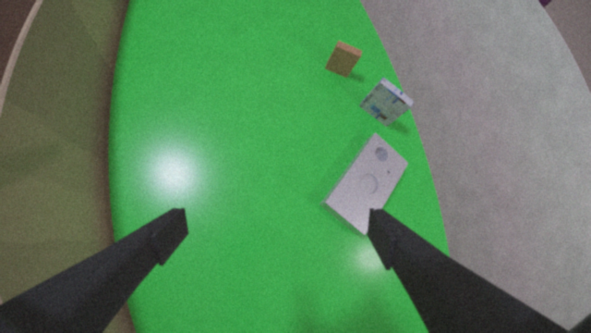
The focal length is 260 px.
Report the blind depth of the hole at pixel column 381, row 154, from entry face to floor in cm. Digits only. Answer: 1.8
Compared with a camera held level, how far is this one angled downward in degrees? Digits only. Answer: 71
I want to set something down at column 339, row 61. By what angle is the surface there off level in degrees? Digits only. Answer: 90
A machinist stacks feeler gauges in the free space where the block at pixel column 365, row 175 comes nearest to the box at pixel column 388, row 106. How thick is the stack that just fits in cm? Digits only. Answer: 5.5
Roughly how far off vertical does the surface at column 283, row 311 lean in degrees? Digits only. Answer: 90
